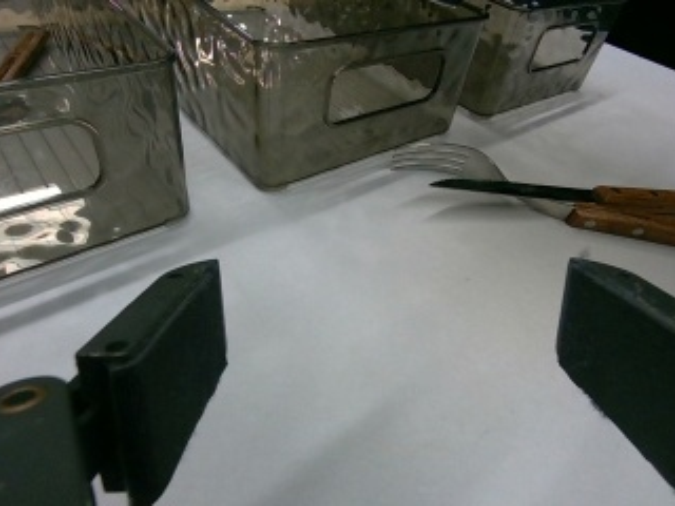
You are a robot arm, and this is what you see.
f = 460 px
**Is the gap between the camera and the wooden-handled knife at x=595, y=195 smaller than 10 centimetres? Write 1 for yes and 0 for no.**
0

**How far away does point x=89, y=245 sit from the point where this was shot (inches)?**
7.7 inches

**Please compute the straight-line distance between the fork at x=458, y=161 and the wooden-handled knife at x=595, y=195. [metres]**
0.082 metres

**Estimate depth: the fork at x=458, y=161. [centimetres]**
28.6 centimetres

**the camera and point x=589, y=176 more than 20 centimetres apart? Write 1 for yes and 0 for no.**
1

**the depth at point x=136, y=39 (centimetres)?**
19.6 centimetres

